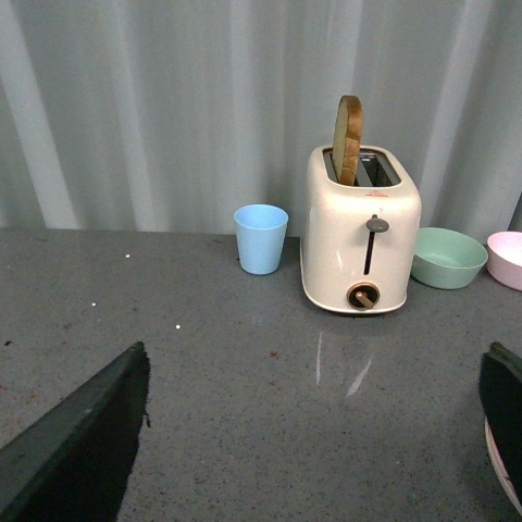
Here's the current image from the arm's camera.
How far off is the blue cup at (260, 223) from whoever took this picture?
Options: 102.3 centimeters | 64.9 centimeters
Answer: 64.9 centimeters
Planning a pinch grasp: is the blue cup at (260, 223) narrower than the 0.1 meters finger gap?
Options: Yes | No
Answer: Yes
